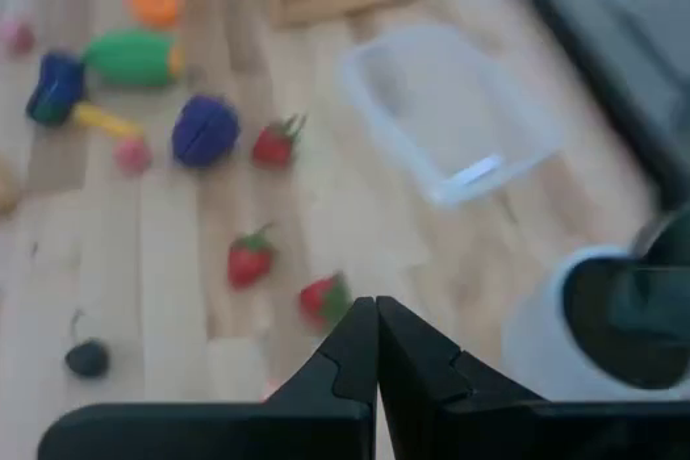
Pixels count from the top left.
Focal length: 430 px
With scissors working up from the picture's bottom, which of the pink ball near (132, 155) or the small dark ball near (88, 356) do they reach first? Answer: The small dark ball
Hit the small dark ball near (88, 356) sideways toward the farthest side edge of the frame. Which way is that, left or right? Answer: Right
In a selfie-style mirrored version of this photo, is the small dark ball near (88, 356) on the right side? Answer: Yes
